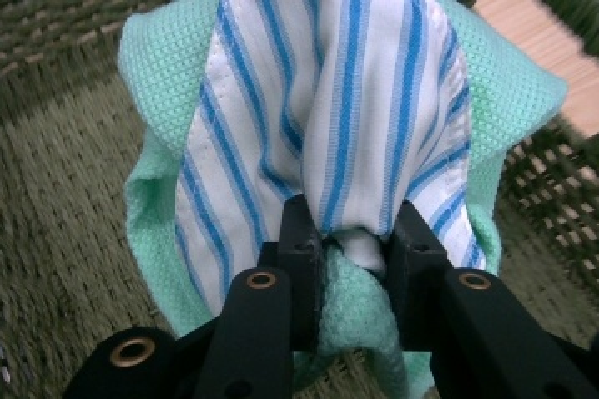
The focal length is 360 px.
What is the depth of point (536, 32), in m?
0.261
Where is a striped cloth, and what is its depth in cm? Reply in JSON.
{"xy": [332, 116], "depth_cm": 8.1}
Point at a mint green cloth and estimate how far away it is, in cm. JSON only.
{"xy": [516, 90], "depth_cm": 10.2}
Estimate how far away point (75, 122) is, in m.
0.233
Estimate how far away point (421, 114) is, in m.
0.083
